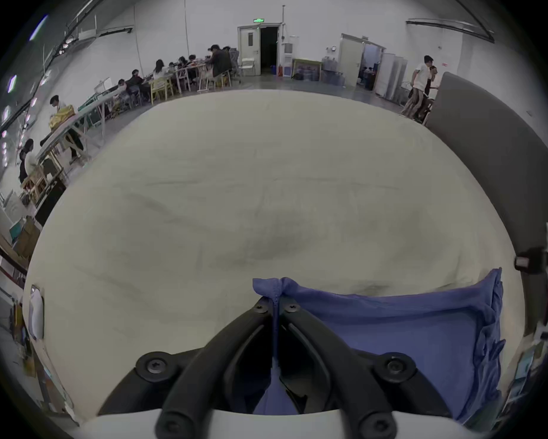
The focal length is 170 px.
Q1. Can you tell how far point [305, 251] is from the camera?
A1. From the viewpoint of this photo, point [305, 251] is 0.222 m away.

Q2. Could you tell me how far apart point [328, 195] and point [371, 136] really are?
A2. Measured in 3D, the distance from point [328, 195] to point [371, 136] is 0.380 m.

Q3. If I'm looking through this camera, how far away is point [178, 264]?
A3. The scene depth at point [178, 264] is 0.205 m.

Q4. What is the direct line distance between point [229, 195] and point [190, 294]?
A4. Point [190, 294] lies at a distance from point [229, 195] of about 0.171 m.

